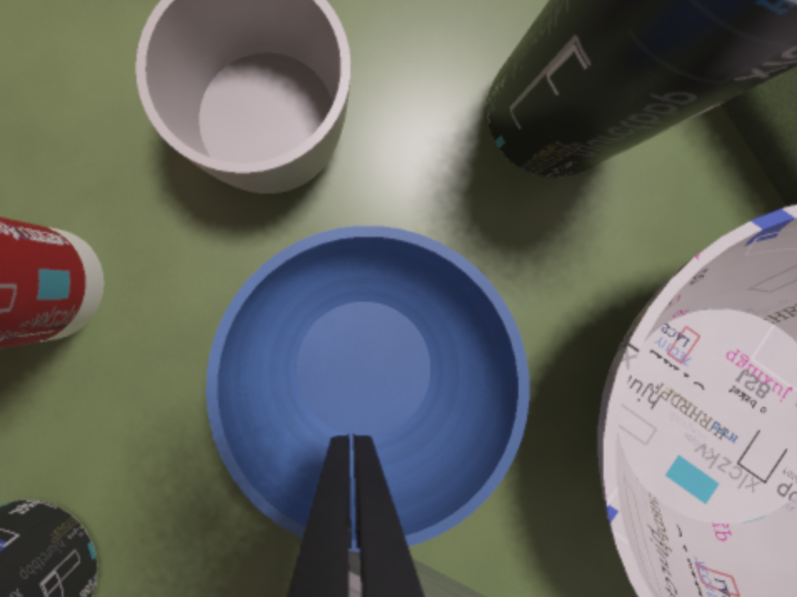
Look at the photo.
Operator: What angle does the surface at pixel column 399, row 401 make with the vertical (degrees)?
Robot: 90°
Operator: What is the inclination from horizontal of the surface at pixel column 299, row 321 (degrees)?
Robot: 40°
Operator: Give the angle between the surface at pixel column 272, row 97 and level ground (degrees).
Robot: 0°
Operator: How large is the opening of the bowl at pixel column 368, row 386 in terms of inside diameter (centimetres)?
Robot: 9.4 centimeters
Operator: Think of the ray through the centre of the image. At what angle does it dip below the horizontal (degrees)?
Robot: 84°
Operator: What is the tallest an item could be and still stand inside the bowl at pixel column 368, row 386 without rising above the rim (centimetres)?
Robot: 3.8 centimeters
